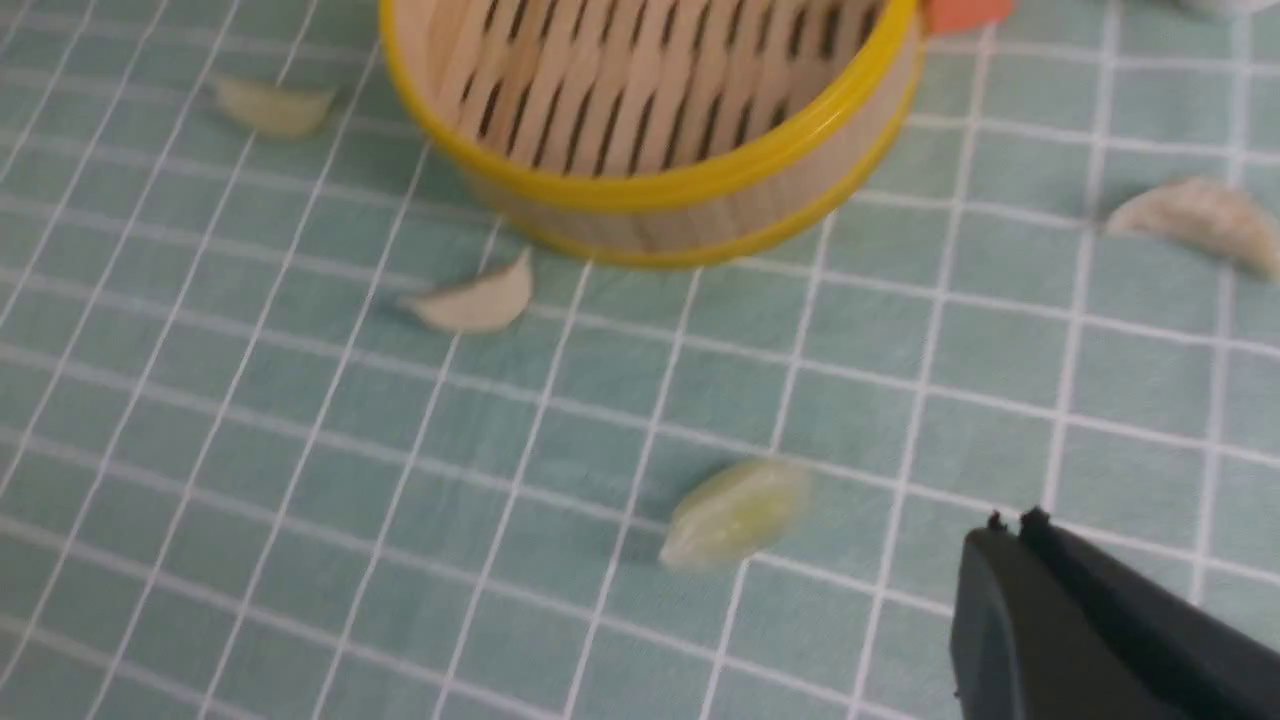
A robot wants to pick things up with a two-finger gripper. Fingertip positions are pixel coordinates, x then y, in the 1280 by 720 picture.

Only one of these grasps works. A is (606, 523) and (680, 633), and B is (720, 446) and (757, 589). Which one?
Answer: B

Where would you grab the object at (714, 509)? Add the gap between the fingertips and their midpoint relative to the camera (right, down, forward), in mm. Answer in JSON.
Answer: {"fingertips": [[698, 460], [771, 571]], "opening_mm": 49, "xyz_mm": [28, 51, 335]}

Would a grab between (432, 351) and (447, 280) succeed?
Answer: Yes

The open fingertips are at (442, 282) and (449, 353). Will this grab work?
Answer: Yes

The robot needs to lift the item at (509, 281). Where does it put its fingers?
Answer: [[450, 269], [466, 361]]

